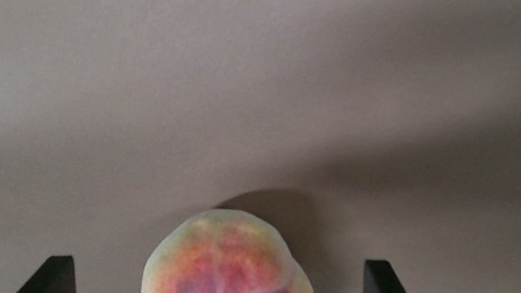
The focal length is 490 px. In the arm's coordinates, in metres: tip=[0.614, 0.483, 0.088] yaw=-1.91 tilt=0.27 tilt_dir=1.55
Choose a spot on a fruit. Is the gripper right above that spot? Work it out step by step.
Fruit: pixel (225, 273)
Going straight down, the gripper lands at: (277, 175)
Error right in the picture ~ -0.009 m
Error up in the picture ~ -0.020 m
Picture right, in the arm's axes = (cos(yaw), sin(yaw)) = (cos(-1.91), sin(-1.91)) = (-0.333, -0.943)
Picture up, in the arm's axes = (-sin(yaw), cos(yaw)) = (0.943, -0.333)
Move = error right * picture right + error up * picture up = -0.009 * (-0.333, -0.943) + (-0.020) * (0.943, -0.333) = (-0.016, 0.015) m
New position = tip + move = (0.614, 0.483) + (-0.016, 0.015) = (0.598, 0.498) m
Distance to move = sqrt((-0.016)**2 + 0.015**2) = 0.022 m
Lined up (within 0.02 m)? 0.022 >= 0.02, so no
